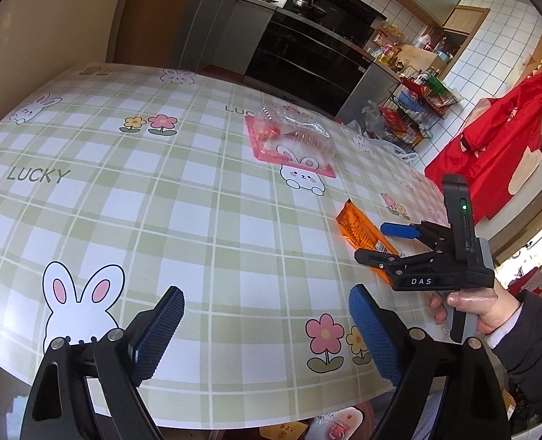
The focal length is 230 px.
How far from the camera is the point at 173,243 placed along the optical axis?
0.179 m

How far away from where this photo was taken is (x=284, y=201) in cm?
26.9

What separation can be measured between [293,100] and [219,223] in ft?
6.562

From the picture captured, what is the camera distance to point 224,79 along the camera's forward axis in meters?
1.646

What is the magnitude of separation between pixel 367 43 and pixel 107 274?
2.643 m

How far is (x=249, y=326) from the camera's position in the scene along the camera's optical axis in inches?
6.46

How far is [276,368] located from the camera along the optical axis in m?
0.150

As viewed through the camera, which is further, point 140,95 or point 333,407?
point 140,95

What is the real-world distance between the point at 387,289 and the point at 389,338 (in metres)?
0.216

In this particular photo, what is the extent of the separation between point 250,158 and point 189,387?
0.263 meters

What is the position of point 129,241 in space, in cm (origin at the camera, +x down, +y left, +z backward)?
(1.7, 11.5, -16.2)

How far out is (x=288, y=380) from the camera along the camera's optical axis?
147 mm

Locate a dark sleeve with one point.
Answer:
(536,353)

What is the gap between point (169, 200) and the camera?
20.2 centimetres

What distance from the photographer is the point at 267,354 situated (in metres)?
0.155

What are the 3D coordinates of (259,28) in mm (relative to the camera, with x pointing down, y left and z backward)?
(-1558, 82, -1392)

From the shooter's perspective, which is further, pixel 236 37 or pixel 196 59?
pixel 236 37
